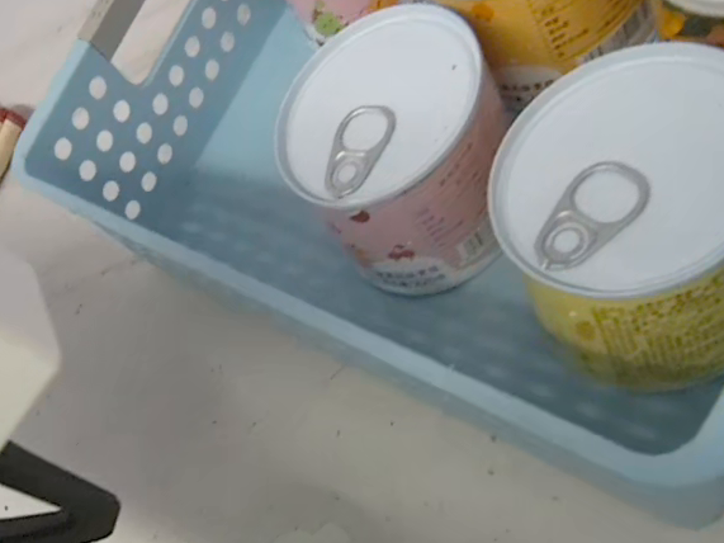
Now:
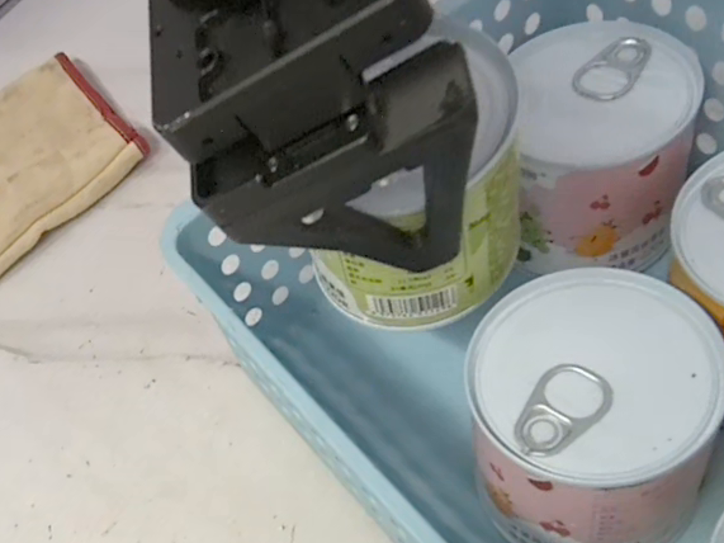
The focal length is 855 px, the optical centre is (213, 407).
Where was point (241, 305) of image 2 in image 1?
[115, 202]
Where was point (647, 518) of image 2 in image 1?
[465, 207]
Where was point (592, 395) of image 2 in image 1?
[378, 124]
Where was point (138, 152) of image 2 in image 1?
[14, 126]
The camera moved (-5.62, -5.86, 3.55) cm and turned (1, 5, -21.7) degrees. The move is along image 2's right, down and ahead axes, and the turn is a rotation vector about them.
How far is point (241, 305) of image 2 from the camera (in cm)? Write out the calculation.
Match in image 1: (115, 202)
Lens distortion: small, but non-square pixels can throw off triangulation
Estimated depth: about 35.9 cm
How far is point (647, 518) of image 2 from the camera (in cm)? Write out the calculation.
Match in image 1: (465, 207)
Lens distortion: small, but non-square pixels can throw off triangulation
Estimated depth: about 26.3 cm
